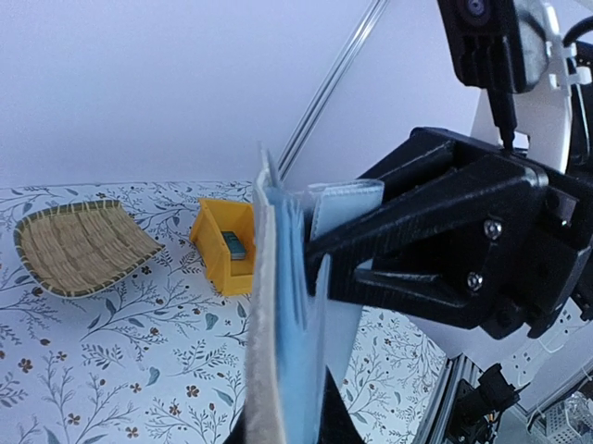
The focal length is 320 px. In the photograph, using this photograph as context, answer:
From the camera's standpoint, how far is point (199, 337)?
1.303 ft

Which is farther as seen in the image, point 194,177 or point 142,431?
point 194,177

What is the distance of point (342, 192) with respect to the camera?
0.305 feet

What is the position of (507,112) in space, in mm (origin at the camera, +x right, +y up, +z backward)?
(87, 43, -103)

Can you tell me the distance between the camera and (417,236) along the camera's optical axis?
0.292 ft

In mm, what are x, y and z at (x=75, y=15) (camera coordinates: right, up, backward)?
(-313, 291, -313)

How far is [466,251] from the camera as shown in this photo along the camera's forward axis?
10.1 cm

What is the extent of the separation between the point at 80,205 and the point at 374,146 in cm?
68.2

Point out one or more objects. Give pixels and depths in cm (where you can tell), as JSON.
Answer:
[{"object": "woven straw mat", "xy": [84, 244], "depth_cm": 39.8}, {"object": "holder", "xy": [264, 306]}]

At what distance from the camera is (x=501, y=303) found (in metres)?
0.100

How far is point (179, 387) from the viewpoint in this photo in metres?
0.319

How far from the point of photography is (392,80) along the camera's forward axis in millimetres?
741

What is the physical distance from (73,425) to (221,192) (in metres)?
0.610

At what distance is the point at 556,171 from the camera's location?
88 millimetres

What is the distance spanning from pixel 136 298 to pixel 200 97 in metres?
0.412

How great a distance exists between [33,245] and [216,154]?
0.481 meters

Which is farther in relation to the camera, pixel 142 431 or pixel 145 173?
pixel 145 173

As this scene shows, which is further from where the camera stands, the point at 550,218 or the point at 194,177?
the point at 194,177
